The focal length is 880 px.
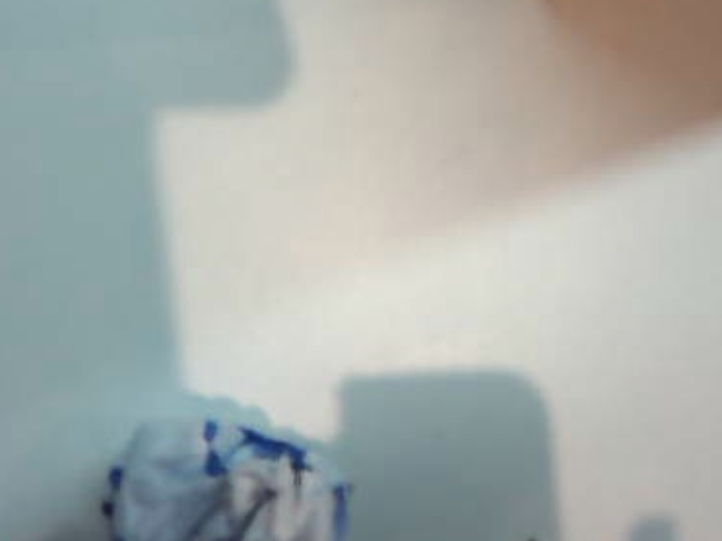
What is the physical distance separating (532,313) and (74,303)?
0.065 meters

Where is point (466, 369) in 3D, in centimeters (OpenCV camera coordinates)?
(1.5, 1.4, 12.9)

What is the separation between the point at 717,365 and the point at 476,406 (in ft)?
0.121

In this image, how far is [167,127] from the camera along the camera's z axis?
12.0cm

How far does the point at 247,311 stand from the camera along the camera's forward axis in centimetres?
12.4

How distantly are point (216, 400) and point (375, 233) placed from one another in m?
0.033

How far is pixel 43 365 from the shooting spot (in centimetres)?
12.1

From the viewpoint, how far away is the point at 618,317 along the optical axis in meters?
0.131

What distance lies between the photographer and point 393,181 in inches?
4.93

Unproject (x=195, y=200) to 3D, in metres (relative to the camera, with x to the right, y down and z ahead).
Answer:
(-0.023, -0.010, 0.122)

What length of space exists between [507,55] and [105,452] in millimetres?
80

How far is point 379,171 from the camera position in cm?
12.5

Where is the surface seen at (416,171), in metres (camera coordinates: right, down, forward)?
(0.008, -0.014, 0.125)

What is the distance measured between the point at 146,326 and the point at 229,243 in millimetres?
16

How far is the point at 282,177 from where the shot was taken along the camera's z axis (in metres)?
0.123

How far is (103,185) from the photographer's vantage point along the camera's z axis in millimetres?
120

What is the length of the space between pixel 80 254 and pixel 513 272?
0.201 feet

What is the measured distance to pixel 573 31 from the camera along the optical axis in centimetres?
12.6
